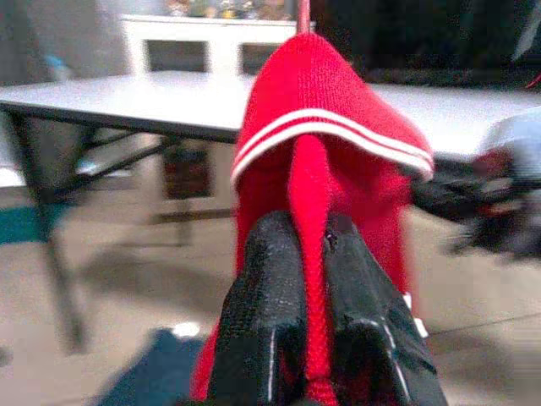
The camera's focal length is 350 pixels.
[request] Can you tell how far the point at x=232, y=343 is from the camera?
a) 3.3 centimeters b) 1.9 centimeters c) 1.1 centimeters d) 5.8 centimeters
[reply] d) 5.8 centimeters
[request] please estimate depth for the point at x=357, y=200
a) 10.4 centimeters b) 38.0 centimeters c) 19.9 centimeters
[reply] a) 10.4 centimeters
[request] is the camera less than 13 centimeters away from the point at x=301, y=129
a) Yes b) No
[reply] a) Yes
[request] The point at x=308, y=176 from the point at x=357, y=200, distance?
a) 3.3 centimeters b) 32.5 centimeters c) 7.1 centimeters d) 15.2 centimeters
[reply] a) 3.3 centimeters
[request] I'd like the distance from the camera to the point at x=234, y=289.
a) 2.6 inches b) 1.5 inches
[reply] a) 2.6 inches
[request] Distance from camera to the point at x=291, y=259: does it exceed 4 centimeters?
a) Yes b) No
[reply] a) Yes
